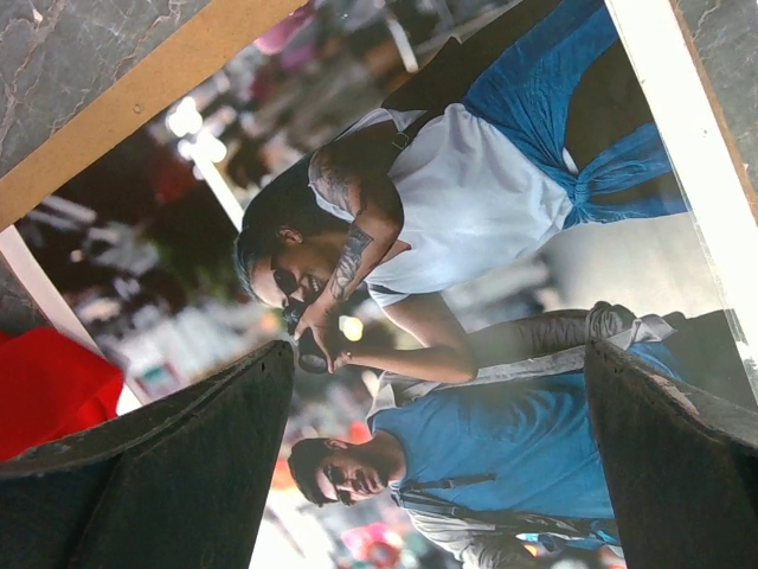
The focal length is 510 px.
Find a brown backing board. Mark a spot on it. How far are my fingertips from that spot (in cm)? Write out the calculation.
Where the fingertips would meet: pixel (435, 350), depth ~ 14.9 cm
Brown backing board: pixel (110, 112), depth ~ 20.8 cm
Forward = object depth - fingertip depth = 20.8 - 14.9 = 5.9 cm
Right of the fingertips ~ -13.4 cm
Down from the fingertips ~ -9.0 cm
Distance = sqrt(forward**2 + right**2 + down**2) = sqrt(5.9**2 + (-13.4)**2 + (-9.0)**2) = 17.2 cm
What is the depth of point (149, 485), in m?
0.076
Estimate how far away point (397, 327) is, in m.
0.212
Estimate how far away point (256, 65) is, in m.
0.189
